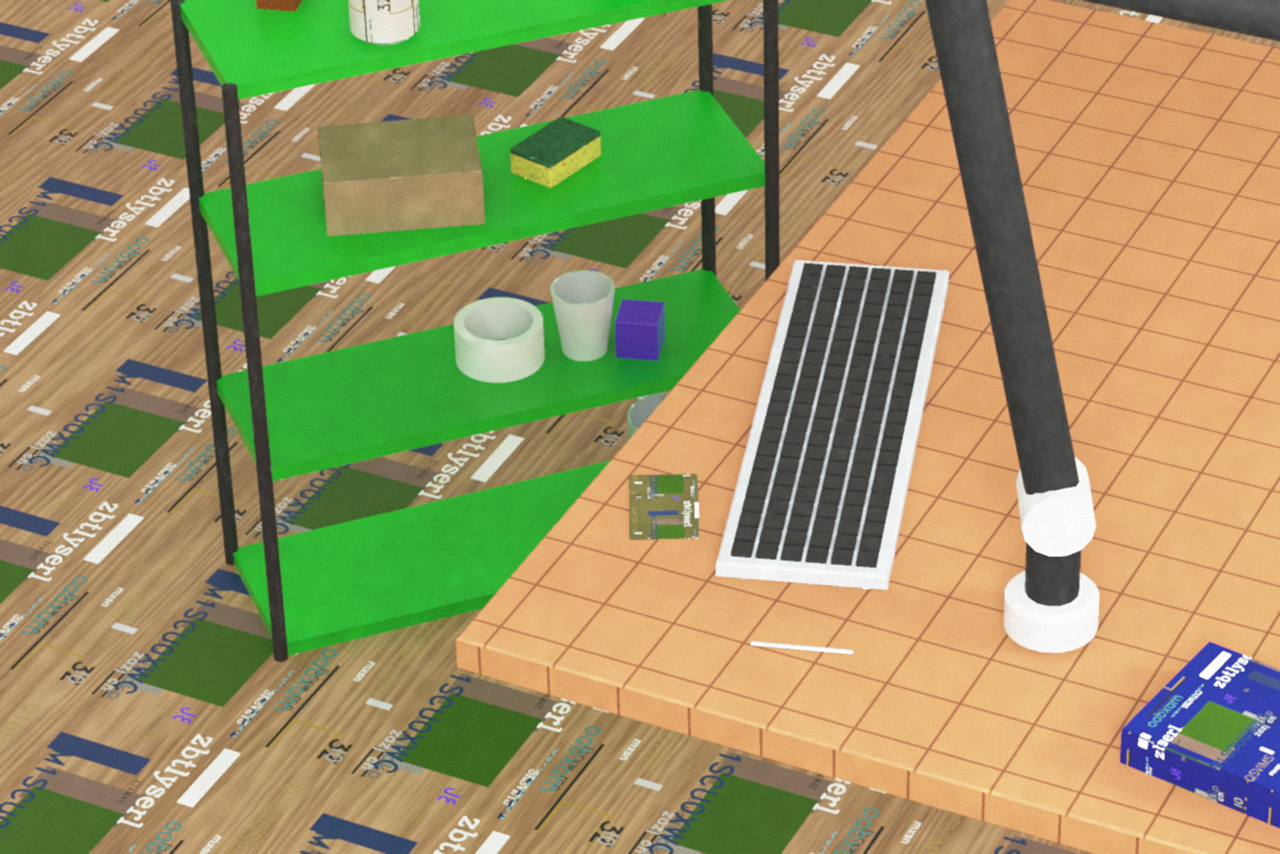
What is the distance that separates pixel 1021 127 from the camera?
3687 mm

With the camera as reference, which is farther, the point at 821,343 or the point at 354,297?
the point at 354,297

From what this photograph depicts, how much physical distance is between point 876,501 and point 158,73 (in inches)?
104.18

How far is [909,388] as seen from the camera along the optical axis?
331.9cm

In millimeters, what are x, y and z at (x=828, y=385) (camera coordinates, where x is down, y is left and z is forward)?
(-33, -151, 3326)

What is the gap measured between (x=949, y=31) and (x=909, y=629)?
0.52 meters

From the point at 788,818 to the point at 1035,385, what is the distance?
1455 millimetres

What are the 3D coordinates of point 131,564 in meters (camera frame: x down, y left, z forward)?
(0.156, 0.576, 4.716)

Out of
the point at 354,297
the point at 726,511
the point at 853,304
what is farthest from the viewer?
the point at 354,297

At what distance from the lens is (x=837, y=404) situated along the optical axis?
330.8 cm

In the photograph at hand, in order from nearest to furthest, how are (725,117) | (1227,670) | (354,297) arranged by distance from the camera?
(1227,670), (725,117), (354,297)

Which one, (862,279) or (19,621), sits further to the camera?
(19,621)

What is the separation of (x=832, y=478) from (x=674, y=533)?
0.13 m

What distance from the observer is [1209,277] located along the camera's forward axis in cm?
347.6

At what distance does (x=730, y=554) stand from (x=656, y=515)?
93 mm

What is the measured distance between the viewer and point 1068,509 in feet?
9.80

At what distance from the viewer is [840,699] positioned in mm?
3019

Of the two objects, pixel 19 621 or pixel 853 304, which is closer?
pixel 853 304

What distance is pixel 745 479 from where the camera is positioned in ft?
10.58

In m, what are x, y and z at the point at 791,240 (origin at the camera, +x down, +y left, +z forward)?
(-0.235, -0.191, 5.255)

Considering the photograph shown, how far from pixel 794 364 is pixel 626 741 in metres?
1.16

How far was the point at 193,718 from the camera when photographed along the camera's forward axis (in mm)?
4481

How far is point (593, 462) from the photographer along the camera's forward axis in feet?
15.95
